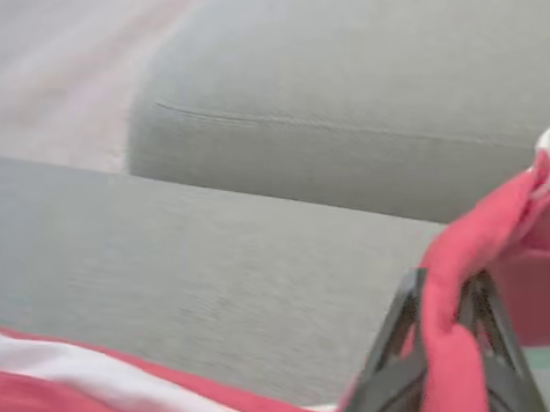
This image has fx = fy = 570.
### At what distance from the camera does the spot at pixel (479,95) appear?
The spot at pixel (479,95) sits about 454 millimetres away.

### What's the camera depth reading for the spot at pixel (219,216)?
359 millimetres.

### Is the gap between the camera and the spot at pixel (547,35) smaller than 270 millimetres?
No.

### distance from camera to the spot at pixel (235,127)?
The camera is 512 millimetres from the spot at pixel (235,127).

### Camera distance of the spot at pixel (253,189)?
Somewhere near 512 millimetres.

